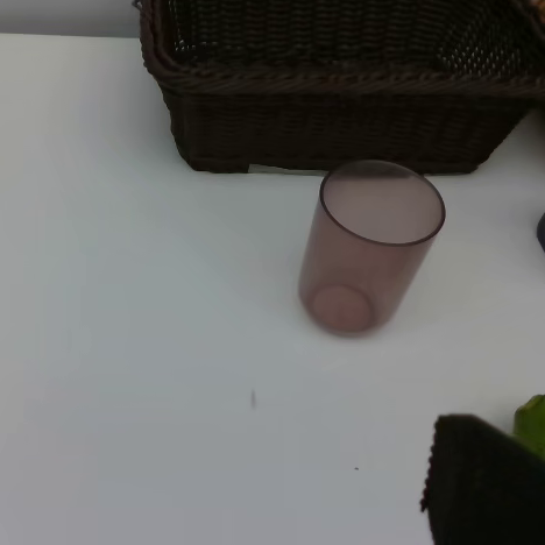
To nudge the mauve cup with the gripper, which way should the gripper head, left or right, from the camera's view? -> right
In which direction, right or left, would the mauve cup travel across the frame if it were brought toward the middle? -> left
